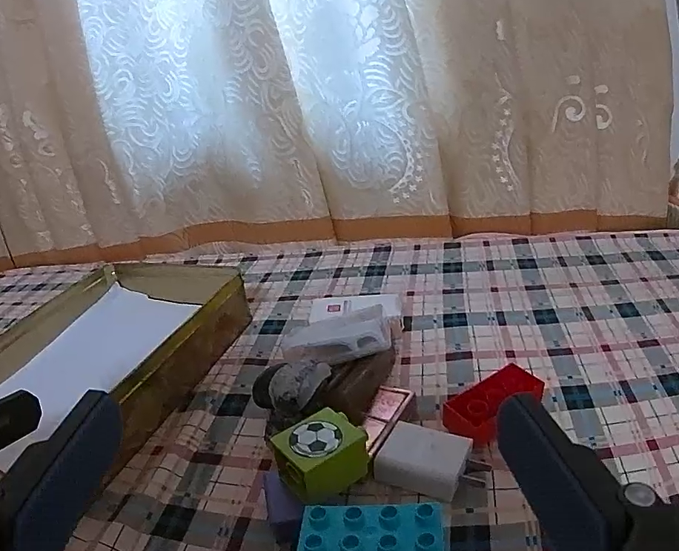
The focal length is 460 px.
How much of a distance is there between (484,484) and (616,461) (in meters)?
0.09

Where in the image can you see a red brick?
(494, 402)

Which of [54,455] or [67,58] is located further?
[67,58]

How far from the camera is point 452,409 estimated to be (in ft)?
0.87

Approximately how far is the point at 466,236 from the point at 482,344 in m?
0.23

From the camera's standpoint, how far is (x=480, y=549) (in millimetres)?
194

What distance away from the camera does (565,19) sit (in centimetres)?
40.0

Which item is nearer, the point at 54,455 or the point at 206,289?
the point at 54,455

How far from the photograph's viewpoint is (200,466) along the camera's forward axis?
270mm

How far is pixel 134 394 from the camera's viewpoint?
0.929 feet

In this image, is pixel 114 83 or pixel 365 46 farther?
pixel 114 83

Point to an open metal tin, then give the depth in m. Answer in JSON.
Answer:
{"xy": [184, 361], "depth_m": 0.338}

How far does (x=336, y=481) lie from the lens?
0.21 meters

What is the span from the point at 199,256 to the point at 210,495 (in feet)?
1.35

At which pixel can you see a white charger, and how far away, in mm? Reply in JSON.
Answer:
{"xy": [422, 455], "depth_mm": 237}

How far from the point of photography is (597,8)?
385 mm

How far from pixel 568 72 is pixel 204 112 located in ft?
1.49

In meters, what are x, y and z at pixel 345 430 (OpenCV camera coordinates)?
(0.004, 0.079, 0.224)

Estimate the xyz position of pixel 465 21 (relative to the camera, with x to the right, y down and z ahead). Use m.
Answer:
(0.144, -0.277, 0.432)

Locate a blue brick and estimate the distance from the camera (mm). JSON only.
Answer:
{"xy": [371, 548], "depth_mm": 170}

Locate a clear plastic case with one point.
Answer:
(340, 335)

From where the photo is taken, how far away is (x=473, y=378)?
0.32 m
